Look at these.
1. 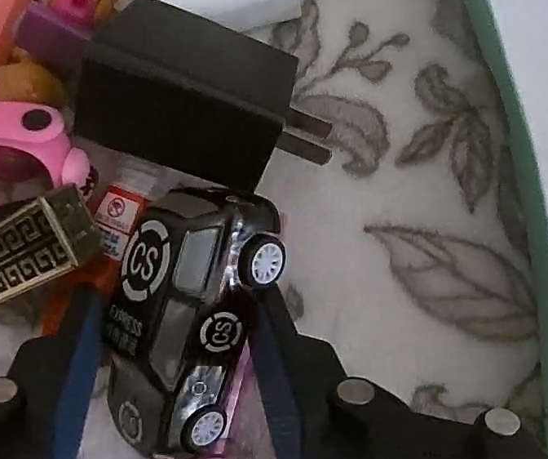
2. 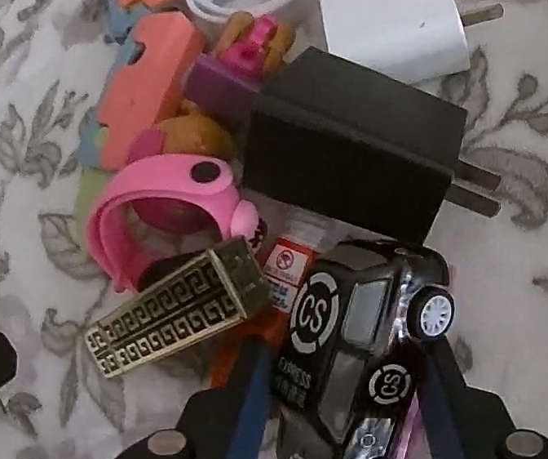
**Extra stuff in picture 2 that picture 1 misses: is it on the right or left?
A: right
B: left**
B: left

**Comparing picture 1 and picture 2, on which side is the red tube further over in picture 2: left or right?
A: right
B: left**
A: right

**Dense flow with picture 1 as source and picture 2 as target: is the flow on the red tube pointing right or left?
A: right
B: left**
A: right

